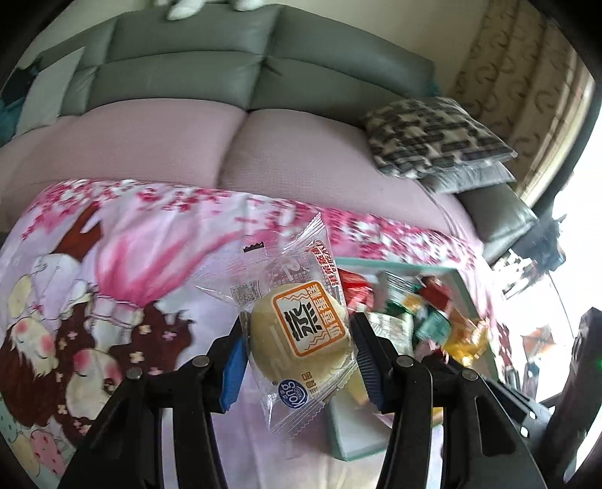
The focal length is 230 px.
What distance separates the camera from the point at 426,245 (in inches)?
16.41

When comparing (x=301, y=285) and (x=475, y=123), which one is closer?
(x=301, y=285)

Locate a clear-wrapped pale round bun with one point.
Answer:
[299, 329]

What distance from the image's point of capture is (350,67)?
692mm

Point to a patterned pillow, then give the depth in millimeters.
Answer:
(433, 135), 469 millimeters

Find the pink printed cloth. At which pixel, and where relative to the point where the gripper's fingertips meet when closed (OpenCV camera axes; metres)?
[151, 241], offset (-0.190, -0.057, 0.120)

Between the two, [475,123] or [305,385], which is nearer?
[305,385]

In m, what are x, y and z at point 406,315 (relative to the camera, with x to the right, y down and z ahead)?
(0.126, 0.067, 0.249)

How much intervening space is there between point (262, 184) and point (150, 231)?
22.1 cm

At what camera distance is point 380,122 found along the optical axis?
1.864 ft

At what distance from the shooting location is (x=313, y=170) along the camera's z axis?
18.03 inches

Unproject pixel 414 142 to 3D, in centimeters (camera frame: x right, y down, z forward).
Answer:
(29.7, -30.3, 49.3)

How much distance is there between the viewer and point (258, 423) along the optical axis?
0.172 m

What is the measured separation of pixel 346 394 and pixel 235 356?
0.181m

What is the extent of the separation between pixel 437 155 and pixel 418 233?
24.2 cm

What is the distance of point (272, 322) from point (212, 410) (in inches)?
1.74

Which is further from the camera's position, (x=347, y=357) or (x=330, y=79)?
(x=330, y=79)

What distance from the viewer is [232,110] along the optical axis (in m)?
0.669

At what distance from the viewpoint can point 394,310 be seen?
0.271 m

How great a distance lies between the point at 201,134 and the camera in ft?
1.571
